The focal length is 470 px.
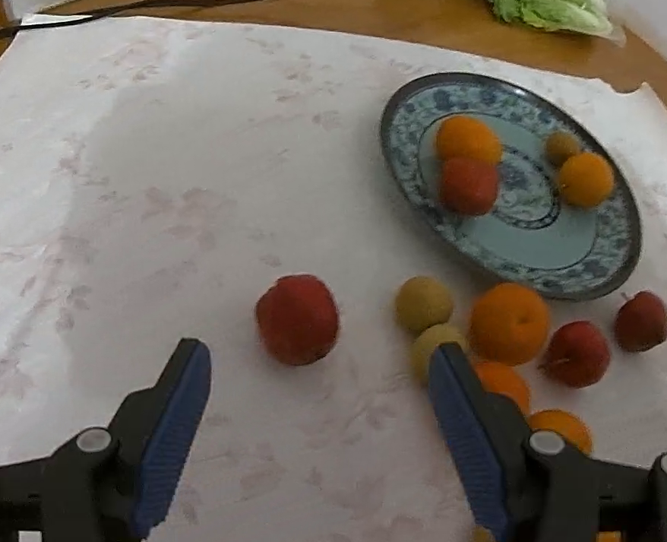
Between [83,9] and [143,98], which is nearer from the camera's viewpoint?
[143,98]

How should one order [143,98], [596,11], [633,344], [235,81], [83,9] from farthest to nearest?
[596,11], [83,9], [235,81], [143,98], [633,344]

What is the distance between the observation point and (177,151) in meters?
0.233

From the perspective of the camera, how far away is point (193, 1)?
33.2cm

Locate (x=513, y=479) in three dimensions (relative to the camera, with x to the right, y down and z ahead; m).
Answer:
(0.032, 0.037, 0.072)

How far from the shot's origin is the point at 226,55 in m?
0.292

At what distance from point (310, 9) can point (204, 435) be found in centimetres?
34.6

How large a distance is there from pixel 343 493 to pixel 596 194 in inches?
8.46

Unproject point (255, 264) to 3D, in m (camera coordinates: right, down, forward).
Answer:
(-0.035, -0.003, 0.206)

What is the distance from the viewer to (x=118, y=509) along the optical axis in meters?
0.065

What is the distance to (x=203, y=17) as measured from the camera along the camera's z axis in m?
0.324

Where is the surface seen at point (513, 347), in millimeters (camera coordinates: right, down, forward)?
(73, 32, 179)

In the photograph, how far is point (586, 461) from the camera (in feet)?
0.231

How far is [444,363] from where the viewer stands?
109 millimetres

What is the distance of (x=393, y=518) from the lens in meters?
0.158

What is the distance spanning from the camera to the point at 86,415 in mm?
155

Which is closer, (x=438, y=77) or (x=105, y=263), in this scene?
(x=105, y=263)

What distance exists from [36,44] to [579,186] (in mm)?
391

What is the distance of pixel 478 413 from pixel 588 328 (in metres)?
0.132

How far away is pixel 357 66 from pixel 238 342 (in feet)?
0.729

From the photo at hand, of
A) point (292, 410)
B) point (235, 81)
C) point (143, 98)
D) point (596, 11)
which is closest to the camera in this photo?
point (292, 410)

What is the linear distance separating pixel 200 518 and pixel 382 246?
0.477 ft

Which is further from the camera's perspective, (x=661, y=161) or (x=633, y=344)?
(x=661, y=161)
